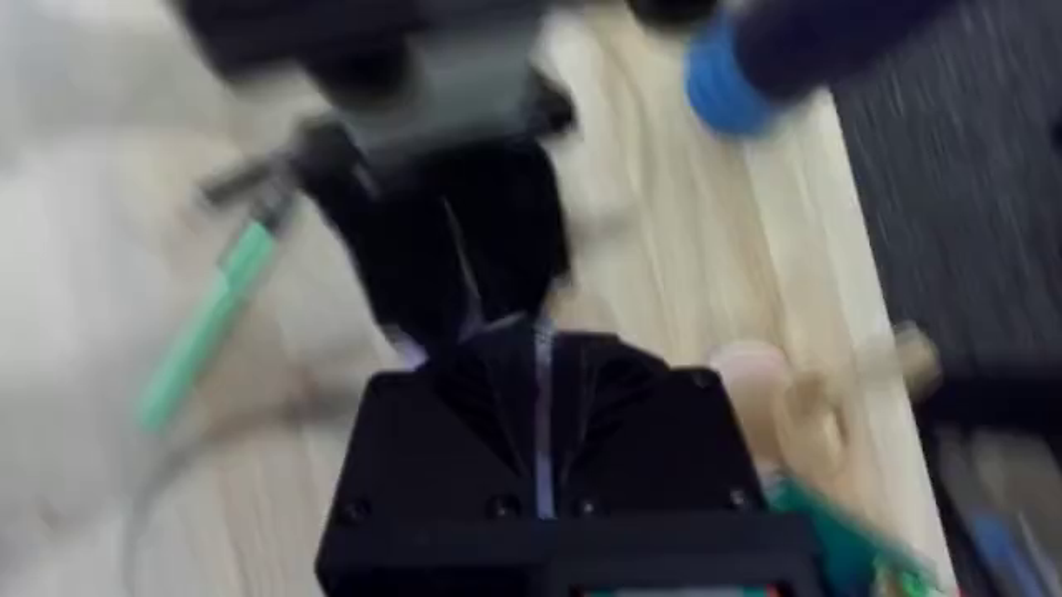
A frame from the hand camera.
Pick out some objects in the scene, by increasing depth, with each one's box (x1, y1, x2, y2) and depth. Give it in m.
1. teal plastic object: [138, 221, 275, 431]; 0.323 m
2. blue bottle cap: [685, 18, 778, 136]; 0.388 m
3. teal plastic object: [767, 478, 939, 597]; 0.401 m

